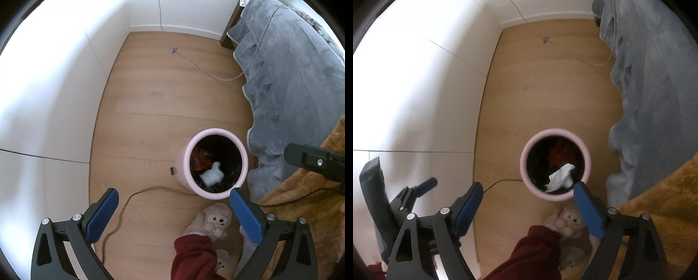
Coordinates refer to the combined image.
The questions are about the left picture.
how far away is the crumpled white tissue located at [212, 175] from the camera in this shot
40.0 cm.
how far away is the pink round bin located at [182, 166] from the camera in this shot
28.8 cm.
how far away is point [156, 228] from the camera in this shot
45.6 cm.
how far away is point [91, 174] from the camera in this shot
46.1 cm.
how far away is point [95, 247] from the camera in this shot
40.5 cm.
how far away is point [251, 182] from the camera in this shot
37.6 cm.
